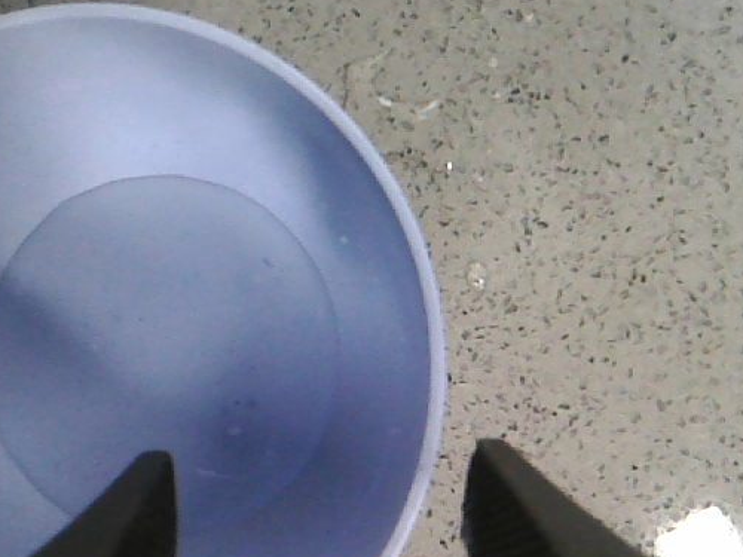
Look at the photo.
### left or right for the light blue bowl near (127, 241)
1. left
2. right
1.

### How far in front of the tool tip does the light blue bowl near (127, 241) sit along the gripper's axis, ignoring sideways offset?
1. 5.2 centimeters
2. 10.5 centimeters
2.

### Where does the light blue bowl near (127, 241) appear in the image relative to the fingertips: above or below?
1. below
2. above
2.

